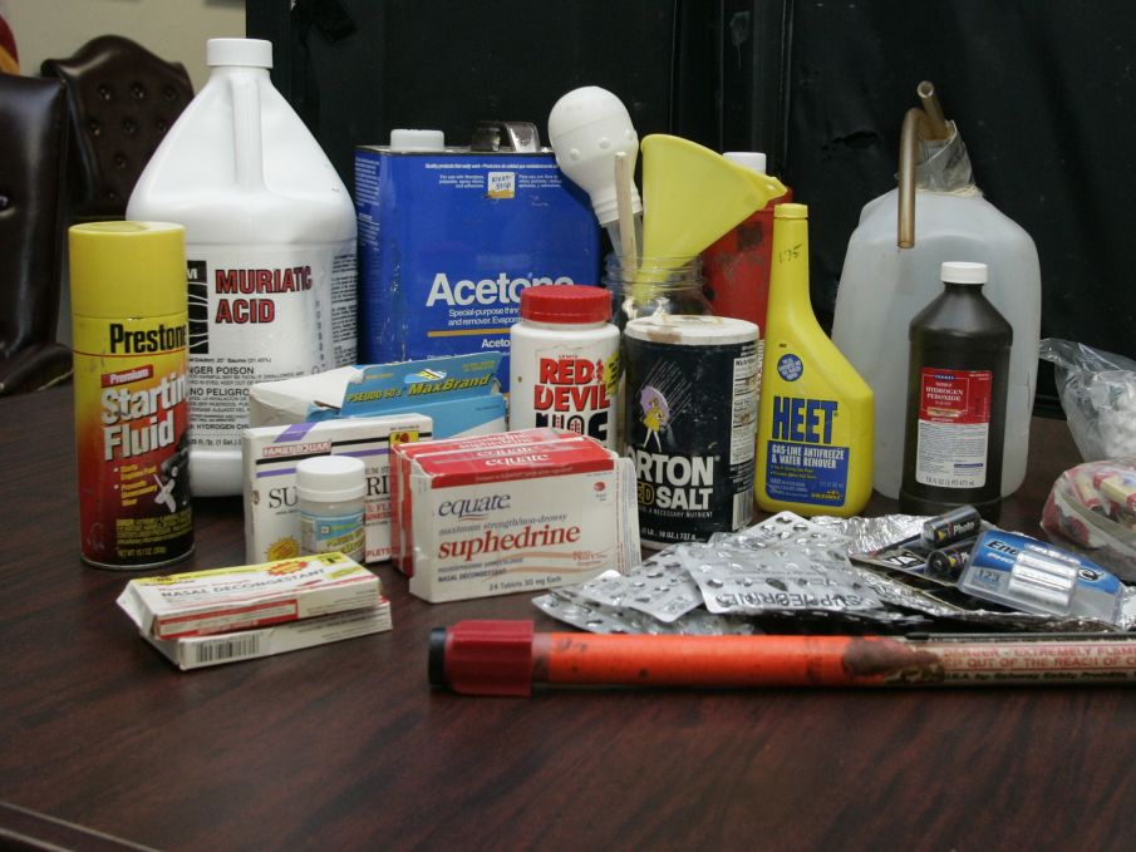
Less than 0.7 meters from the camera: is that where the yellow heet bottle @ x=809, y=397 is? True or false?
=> false
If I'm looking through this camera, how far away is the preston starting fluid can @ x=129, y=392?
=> approx. 1.16 meters
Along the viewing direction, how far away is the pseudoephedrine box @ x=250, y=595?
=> approx. 1.09 meters
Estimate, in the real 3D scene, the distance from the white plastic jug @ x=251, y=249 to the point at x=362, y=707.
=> approx. 0.36 meters
